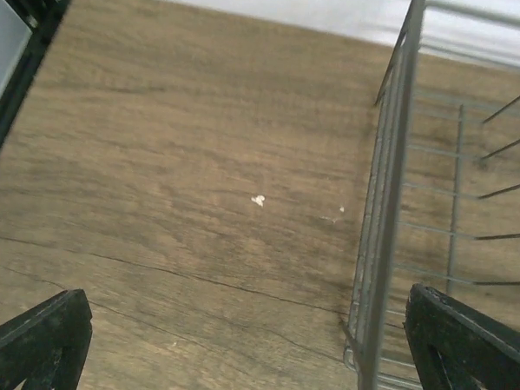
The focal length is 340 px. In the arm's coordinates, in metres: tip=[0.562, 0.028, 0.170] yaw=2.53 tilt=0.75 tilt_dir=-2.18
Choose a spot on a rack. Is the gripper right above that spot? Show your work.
Rack: at (472, 151)
Spot straight below the gripper: (249, 299)
Error right in the picture ≈ 0.180 m
Error up in the picture ≈ 0.111 m
Picture right, in the arm's axes = (cos(yaw), sin(yaw)) = (cos(2.53), sin(2.53)) = (-0.819, 0.574)
Picture up, in the arm's axes = (-sin(yaw), cos(yaw)) = (-0.574, -0.819)
Move = error right × picture right + error up × picture up = 0.180 × (-0.819, 0.574) + 0.111 × (-0.574, -0.819) = (-0.211, 0.012) m
New position = tip + move = (0.562, 0.028) + (-0.211, 0.012) = (0.351, 0.040) m
Distance to move = √((-0.211)² + 0.012²) = 0.211 m
Lined up (within 0.02 m)? 0.211 ≥ 0.02, so no
